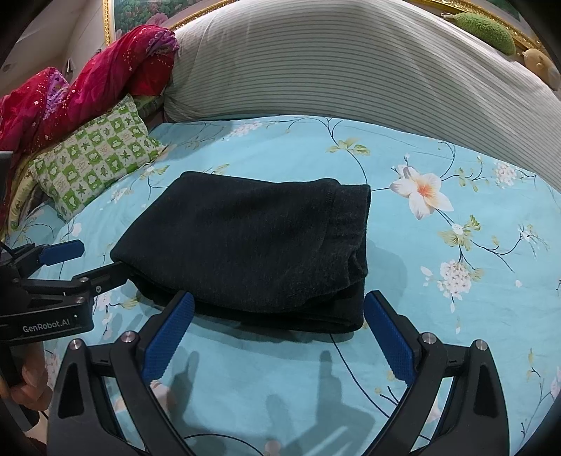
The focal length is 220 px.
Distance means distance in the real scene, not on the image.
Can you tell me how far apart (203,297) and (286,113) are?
44.9 centimetres

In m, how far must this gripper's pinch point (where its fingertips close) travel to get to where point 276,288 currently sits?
0.017

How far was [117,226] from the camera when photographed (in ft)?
0.911

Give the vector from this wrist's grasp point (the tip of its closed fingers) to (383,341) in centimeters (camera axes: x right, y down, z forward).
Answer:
(5.0, 1.6, -4.3)

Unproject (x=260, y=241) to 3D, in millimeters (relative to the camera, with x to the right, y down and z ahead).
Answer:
(-15, 8, 179)

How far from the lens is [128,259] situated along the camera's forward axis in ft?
0.537

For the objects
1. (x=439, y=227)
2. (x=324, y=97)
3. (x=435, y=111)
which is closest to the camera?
(x=439, y=227)

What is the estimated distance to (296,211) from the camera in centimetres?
18.3

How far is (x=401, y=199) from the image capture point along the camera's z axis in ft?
0.890

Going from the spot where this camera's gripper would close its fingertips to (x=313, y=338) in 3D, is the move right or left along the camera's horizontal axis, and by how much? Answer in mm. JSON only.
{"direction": "right", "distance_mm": 28}

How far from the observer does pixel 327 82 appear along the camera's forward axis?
357 mm

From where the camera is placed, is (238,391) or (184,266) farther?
(184,266)

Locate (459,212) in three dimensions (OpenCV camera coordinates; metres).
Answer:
(0.272, -0.030, 0.238)

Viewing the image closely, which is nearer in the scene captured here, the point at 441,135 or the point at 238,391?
the point at 238,391

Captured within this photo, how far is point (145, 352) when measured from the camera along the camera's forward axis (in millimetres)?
61

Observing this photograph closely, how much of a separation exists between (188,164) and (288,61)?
0.308 meters

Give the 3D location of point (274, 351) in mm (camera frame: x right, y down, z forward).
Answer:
(-3, 100, 161)

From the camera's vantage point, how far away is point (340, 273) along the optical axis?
0.126 meters

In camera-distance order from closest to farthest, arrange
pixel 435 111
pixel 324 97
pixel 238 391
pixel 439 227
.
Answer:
pixel 238 391
pixel 439 227
pixel 435 111
pixel 324 97

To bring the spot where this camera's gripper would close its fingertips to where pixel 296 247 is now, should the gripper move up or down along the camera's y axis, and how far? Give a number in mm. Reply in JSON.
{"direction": "up", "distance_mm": 25}

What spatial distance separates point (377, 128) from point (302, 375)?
0.417 metres

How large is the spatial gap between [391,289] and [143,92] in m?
0.720

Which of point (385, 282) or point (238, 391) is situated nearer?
point (238, 391)

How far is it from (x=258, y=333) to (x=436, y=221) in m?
0.265

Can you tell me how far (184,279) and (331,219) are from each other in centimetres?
12.8

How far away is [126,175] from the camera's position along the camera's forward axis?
0.422 meters

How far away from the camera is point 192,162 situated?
0.406m
